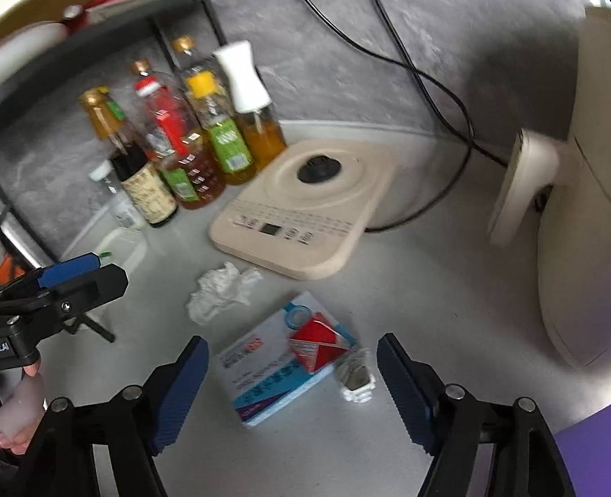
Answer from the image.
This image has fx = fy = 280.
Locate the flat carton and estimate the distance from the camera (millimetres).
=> x=287, y=372, 185 millimeters
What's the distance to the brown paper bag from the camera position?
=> not found
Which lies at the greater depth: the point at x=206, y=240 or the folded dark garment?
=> not visible
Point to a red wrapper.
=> x=318, y=347
